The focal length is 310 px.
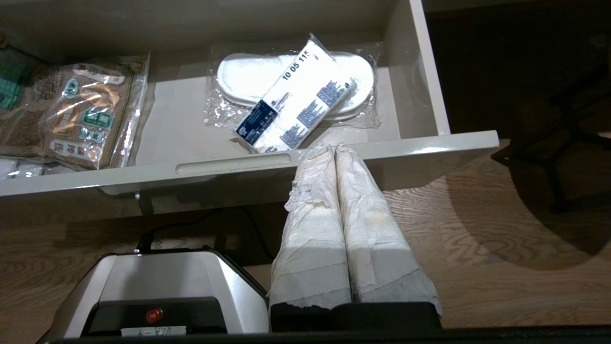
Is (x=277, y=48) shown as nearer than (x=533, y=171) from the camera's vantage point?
Yes

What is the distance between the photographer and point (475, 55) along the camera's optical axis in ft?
3.03

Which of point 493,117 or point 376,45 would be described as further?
point 493,117

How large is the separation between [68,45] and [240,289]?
1.792 feet

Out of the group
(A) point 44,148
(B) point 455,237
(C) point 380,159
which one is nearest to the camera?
(C) point 380,159

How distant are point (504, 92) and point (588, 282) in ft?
1.89

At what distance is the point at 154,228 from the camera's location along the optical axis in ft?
2.83

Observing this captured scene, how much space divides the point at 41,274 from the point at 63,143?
1.968 ft

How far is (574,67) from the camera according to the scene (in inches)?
36.31

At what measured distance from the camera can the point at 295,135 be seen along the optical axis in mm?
468

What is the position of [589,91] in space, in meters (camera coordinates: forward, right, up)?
(0.852, 0.784, 0.239)

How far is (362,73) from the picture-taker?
1.574 ft

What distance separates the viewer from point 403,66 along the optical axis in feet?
1.48

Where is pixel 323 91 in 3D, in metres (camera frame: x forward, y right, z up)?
(0.457, 0.022, 0.125)

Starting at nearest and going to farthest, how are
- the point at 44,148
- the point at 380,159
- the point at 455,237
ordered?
the point at 380,159 → the point at 44,148 → the point at 455,237

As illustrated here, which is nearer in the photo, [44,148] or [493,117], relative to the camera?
[44,148]

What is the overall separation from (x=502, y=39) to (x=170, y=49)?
94.5 centimetres

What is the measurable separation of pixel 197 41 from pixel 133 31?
0.10 m

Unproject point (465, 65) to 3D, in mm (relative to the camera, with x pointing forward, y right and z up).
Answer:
(921, 471, 335)

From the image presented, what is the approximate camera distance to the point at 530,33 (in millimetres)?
933

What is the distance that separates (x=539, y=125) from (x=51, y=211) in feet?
3.73

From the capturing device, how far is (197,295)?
0.65 m

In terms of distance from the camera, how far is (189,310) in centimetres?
65.8
